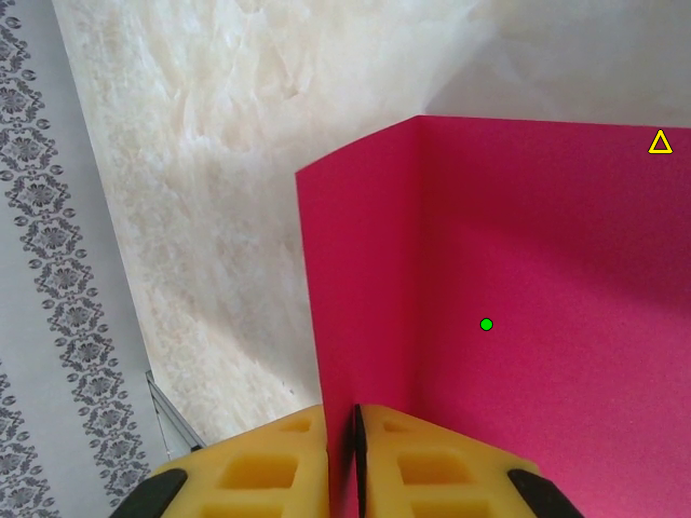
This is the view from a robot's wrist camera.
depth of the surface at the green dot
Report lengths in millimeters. 132
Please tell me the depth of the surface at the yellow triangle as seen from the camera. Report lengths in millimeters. 89
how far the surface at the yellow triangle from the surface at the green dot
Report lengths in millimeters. 67
